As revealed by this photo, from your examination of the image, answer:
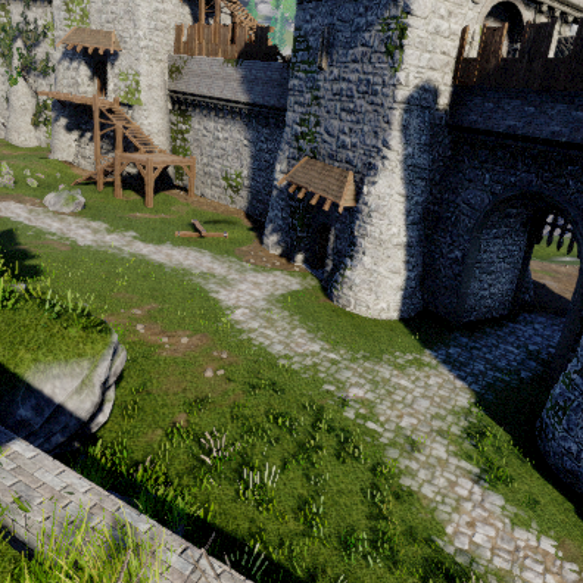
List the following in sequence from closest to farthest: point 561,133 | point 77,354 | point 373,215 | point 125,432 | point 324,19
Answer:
point 77,354, point 125,432, point 561,133, point 373,215, point 324,19

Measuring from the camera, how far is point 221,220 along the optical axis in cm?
3242

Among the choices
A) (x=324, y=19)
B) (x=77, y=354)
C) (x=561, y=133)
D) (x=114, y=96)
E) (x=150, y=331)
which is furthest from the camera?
(x=114, y=96)

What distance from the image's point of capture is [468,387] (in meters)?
15.7

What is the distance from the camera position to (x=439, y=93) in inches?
717

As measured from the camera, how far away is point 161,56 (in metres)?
36.4

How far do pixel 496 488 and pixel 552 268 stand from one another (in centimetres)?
2400

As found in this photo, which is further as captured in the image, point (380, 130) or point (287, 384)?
point (380, 130)

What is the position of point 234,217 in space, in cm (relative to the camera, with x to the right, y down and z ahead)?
(-368, -521, 3305)

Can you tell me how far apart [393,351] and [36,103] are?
149 feet

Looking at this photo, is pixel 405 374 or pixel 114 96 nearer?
pixel 405 374

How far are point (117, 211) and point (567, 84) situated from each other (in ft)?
88.4

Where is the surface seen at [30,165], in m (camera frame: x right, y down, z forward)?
(-19.48, -9.73, 38.47)

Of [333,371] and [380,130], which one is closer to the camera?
[333,371]

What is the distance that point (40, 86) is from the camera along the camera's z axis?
46.8m

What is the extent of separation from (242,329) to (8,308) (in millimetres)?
8892

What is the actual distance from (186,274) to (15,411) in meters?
14.6

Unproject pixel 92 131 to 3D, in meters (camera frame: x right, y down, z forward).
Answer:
(-16.00, -13.24, 40.61)

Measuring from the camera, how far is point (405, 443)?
12893 millimetres

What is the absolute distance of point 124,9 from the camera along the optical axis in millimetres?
34869

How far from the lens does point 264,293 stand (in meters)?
21.9

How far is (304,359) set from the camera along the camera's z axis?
16.7 m

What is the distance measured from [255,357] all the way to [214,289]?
6.12m
